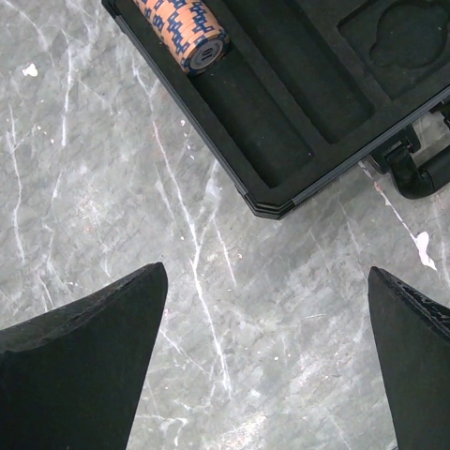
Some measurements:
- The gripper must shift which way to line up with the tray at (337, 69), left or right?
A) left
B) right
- B
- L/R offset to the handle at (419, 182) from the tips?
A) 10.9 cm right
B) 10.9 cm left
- A
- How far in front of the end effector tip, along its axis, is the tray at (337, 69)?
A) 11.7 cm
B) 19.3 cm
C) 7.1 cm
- B
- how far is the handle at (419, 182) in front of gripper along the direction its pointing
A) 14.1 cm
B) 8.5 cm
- A
